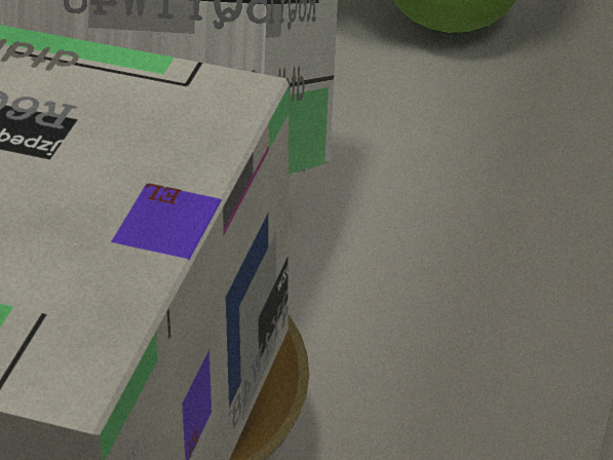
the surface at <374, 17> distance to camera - 65 cm
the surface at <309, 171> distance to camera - 59 cm
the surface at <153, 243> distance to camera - 26 cm
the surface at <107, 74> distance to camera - 30 cm
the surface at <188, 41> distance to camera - 47 cm
